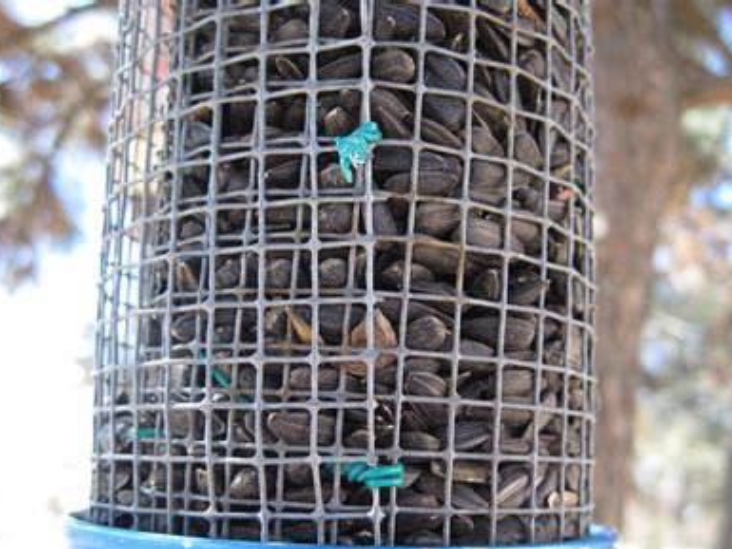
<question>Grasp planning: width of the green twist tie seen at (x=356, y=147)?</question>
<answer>It measures about 0.008 m.</answer>
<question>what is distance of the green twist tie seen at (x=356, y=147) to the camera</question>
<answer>The green twist tie seen at (x=356, y=147) sits about 0.316 m away.</answer>
